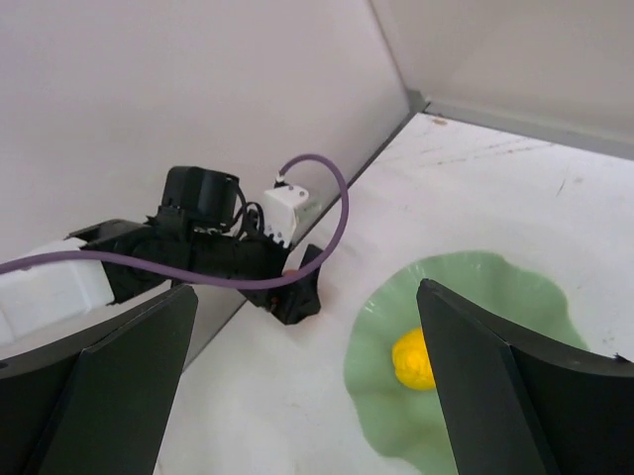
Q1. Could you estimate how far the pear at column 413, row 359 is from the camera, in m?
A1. 0.394

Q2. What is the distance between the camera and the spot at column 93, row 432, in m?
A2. 0.083

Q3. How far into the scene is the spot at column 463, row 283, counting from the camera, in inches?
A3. 17.1

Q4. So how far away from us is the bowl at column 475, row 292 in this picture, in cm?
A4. 42.6

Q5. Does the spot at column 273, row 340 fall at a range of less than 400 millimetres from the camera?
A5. no

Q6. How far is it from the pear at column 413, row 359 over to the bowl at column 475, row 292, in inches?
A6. 4.1

